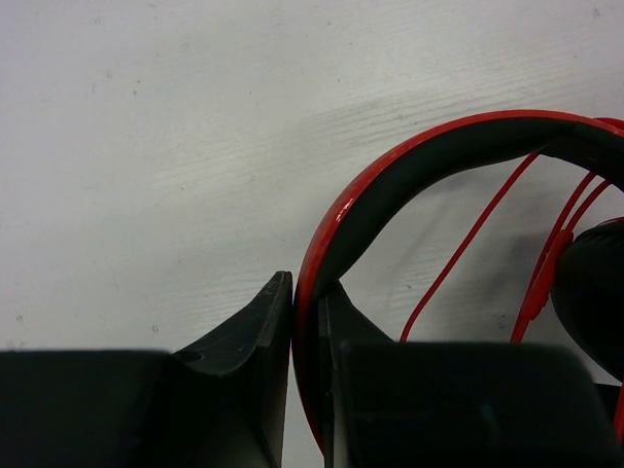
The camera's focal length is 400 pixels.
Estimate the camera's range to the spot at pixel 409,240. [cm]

22.7 cm

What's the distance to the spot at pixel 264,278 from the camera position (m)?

0.241 m

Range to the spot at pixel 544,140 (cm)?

13.4 cm

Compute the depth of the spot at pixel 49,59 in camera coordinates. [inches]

9.5 in

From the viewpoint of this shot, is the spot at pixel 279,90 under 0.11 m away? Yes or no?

No

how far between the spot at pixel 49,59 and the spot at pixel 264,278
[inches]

7.2 in

